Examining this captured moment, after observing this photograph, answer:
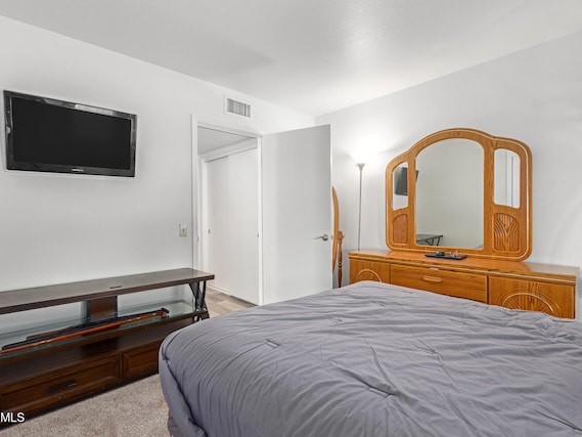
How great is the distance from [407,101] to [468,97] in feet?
2.01

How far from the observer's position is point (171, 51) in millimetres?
2525

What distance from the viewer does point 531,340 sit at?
4.12ft

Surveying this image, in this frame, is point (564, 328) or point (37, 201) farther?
point (37, 201)

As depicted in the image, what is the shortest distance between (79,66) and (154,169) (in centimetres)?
94

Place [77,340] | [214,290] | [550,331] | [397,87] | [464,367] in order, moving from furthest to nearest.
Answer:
[214,290] > [397,87] > [77,340] > [550,331] > [464,367]

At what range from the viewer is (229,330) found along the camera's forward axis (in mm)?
1349

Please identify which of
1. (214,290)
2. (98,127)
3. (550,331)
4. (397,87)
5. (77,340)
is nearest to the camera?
(550,331)

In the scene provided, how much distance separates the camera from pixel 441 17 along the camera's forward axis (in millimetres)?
2169

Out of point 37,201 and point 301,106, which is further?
point 301,106

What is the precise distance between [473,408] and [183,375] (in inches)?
40.9

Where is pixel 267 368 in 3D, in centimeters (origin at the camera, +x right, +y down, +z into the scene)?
(-8, 51, 104)

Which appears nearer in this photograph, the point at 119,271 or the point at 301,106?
the point at 119,271

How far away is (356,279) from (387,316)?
1797 mm

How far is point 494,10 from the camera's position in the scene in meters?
2.11

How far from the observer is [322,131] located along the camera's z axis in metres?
3.31

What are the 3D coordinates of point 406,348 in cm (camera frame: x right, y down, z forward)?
(43, 49, 117)

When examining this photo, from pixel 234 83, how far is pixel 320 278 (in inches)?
88.5

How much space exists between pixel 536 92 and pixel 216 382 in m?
3.21

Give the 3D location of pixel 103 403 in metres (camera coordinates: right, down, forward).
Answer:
(-1.22, 1.20, 1.96)

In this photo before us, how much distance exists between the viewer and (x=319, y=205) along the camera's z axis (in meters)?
3.33

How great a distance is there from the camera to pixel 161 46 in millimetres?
2443

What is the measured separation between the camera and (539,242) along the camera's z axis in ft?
8.64
